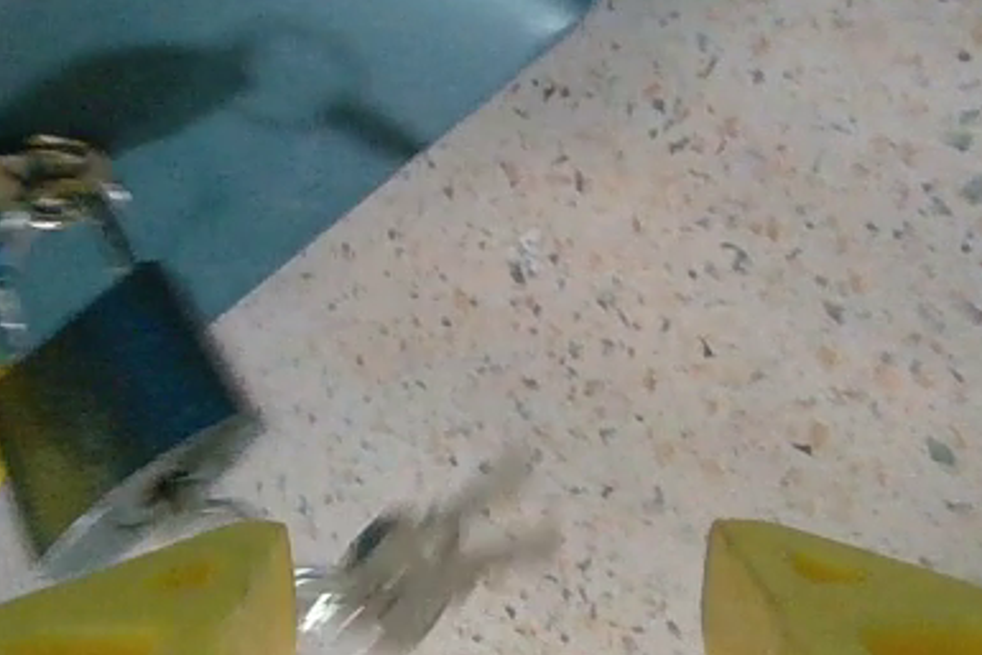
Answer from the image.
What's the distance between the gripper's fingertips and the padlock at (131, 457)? About 5 cm.
